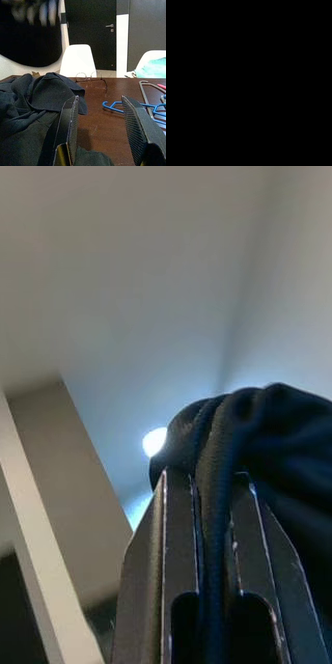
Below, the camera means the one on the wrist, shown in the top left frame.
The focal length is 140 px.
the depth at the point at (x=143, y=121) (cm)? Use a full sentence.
Along the camera's viewing axis, the point at (x=143, y=121) is 7.6 cm out.
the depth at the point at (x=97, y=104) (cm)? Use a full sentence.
The distance between the lens and the point at (x=97, y=104) is 46.6 cm.
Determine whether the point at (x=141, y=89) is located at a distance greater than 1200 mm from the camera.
Nope.
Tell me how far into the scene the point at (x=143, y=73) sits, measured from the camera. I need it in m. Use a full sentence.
Along the camera's viewing axis, the point at (x=143, y=73) is 0.848 m out.
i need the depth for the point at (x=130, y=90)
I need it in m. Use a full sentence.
The distance from the camera to the point at (x=130, y=90) is 0.551 m.
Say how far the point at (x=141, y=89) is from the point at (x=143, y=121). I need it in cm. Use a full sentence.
The real-world distance between the point at (x=141, y=89) and the point at (x=143, y=121) is approximately 50.5 cm.
